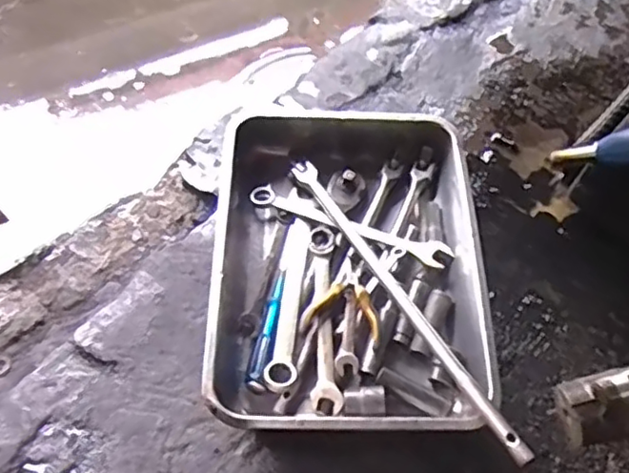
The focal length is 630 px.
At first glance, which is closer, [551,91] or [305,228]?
[305,228]

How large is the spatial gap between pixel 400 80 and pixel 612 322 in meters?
0.42

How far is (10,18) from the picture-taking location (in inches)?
83.39

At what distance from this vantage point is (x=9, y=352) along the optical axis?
2.235 feet

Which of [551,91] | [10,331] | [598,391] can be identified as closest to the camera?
[598,391]

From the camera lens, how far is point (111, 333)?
0.68 meters

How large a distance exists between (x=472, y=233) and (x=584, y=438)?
0.28 m

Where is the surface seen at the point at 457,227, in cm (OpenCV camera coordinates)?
(16.4, -1.0, 72.4)

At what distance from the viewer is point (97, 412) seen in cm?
64.7

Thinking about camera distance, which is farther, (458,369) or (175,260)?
(175,260)

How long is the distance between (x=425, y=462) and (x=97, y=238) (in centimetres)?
45.0

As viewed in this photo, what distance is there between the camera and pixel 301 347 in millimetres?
671

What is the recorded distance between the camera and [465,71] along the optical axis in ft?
2.94

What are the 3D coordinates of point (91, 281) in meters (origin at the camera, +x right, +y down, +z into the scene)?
(-0.258, 0.052, 0.728)

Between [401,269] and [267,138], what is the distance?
23.0 centimetres

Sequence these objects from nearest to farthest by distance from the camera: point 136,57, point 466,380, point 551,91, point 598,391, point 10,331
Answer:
point 598,391 < point 466,380 < point 10,331 < point 551,91 < point 136,57

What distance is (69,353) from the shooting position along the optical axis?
26.49 inches

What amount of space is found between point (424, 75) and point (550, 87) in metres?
0.17

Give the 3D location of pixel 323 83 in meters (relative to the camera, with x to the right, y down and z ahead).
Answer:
(0.013, -0.212, 0.874)

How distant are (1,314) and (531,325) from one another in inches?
23.23

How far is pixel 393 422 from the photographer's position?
0.58 meters

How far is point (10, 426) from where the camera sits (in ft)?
2.08
